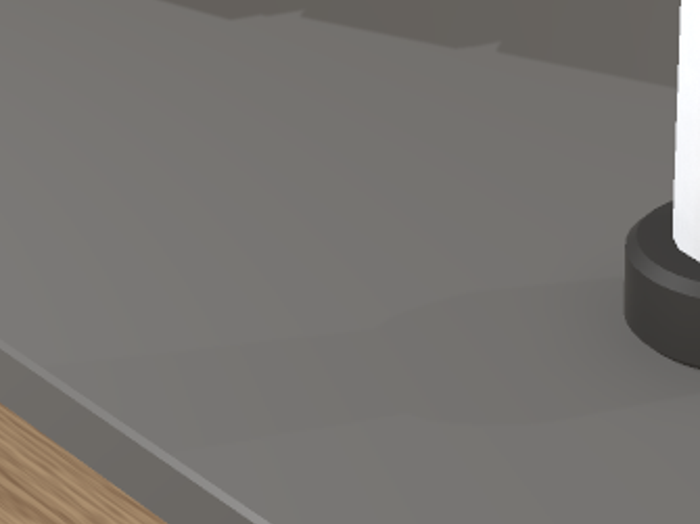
- How far does the camera sit from pixel (230, 15)?
- 99.5cm
- How far away from the viewer does pixel (65, 493) sit?
- 221.5cm
- How far away does pixel (607, 213) sit from the point where this was shot?
- 77.9cm
